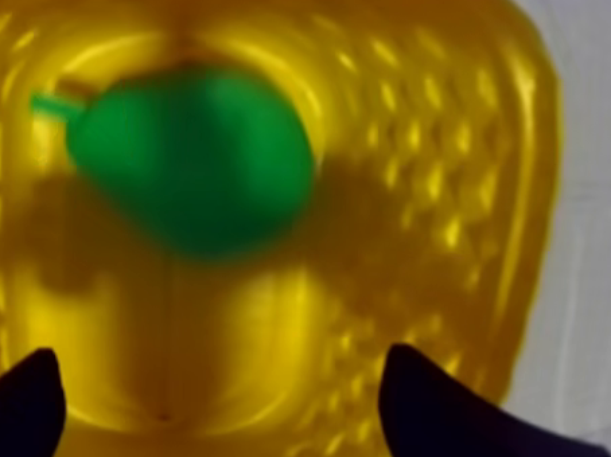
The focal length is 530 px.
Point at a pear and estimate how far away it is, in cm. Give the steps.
Location: (193, 161)
Edges: (92, 183), (309, 142)
Apparent size = √((309 - 92)² + (183 - 142)²) = 221 px
Actual size ≈ 8.4 cm
Distance from the camera = focal length · actual size / apparent size = 530 · 8.4 / 221 = 20.1 cm
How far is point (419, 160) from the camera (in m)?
0.167
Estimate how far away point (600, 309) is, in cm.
25.7
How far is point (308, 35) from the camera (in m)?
0.173
